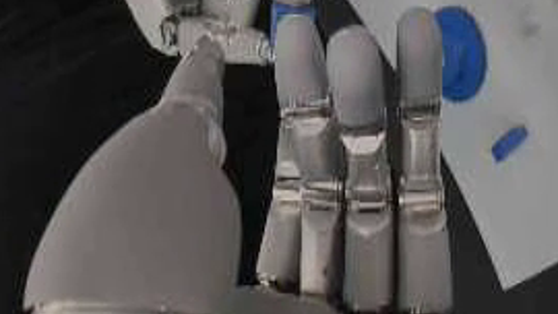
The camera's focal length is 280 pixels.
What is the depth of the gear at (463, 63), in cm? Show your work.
True size ≈ 5.7 cm
Opposite edges: (457, 7), (467, 100)
Apparent size = √((467 − 457)² + (100 − 7)²) = 94 px
Distance from the camera = focal length × true size / apparent size = 280 × 5.7 / 94 = 17.0 cm
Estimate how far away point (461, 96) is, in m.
0.184
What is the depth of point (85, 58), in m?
1.135
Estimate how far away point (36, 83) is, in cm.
111.6
